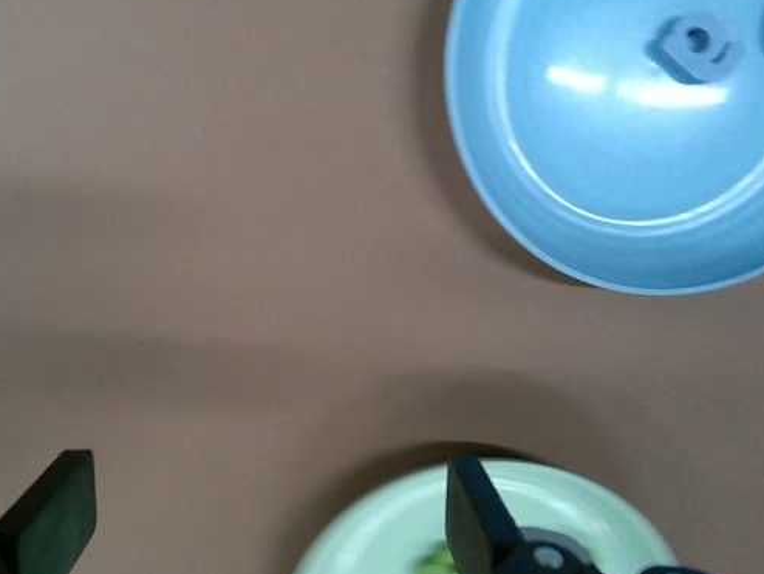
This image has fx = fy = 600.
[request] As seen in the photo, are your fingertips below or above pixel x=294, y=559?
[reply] above
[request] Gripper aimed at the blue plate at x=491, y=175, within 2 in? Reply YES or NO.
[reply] NO
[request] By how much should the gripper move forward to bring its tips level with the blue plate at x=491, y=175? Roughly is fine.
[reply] 10 cm
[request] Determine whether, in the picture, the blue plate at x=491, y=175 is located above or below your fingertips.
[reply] above
